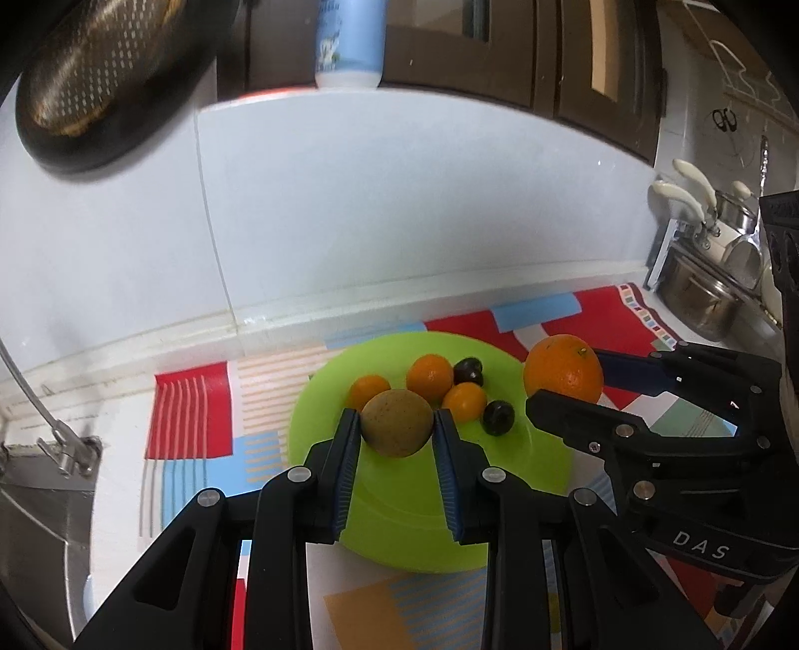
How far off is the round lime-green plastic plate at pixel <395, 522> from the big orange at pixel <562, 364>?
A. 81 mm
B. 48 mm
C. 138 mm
C. 138 mm
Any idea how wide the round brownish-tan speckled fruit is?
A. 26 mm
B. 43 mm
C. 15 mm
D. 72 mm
A. 26 mm
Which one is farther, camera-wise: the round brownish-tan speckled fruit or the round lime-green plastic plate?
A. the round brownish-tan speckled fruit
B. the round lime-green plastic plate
B. the round lime-green plastic plate
